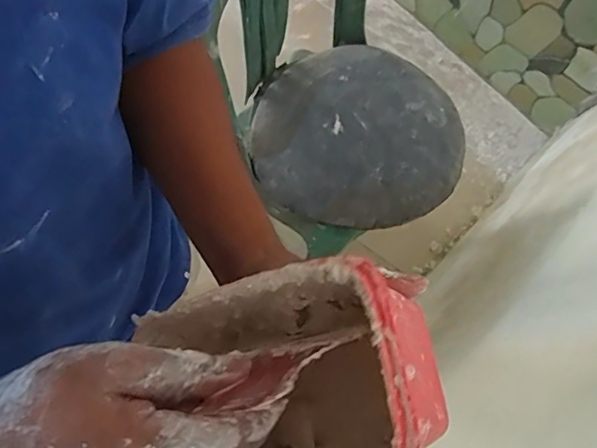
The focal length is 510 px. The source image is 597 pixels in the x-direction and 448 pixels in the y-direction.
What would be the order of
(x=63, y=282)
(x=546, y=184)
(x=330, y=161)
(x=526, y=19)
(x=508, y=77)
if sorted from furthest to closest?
(x=508, y=77)
(x=526, y=19)
(x=546, y=184)
(x=330, y=161)
(x=63, y=282)

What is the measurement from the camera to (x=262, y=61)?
0.974m

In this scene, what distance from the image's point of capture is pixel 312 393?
0.301 meters

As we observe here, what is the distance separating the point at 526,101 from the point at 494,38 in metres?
0.243

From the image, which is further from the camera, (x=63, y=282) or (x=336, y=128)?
(x=336, y=128)

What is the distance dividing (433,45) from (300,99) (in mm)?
959

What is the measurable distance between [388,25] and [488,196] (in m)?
0.650

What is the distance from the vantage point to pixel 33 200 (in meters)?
0.238

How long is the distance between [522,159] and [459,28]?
465mm

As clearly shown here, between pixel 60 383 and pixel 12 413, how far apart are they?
0.021 metres

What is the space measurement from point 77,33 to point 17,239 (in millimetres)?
101

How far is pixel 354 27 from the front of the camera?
1066mm

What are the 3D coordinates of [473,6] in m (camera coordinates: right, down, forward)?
(0.512, -0.638, 1.542)

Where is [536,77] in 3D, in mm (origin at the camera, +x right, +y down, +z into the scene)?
(716, -441, 1597)

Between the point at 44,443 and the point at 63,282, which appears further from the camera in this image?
the point at 63,282

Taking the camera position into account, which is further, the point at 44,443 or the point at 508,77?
the point at 508,77

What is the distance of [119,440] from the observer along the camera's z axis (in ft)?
0.615

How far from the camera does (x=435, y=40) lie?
5.751 ft

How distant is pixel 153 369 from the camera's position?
0.712 feet

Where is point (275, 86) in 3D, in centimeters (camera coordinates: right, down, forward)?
(-4.5, -27.3, 101.4)

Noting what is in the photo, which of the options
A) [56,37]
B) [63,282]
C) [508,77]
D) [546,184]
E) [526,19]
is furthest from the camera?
[508,77]

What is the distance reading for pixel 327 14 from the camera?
169.7cm

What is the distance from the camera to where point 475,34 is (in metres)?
1.629
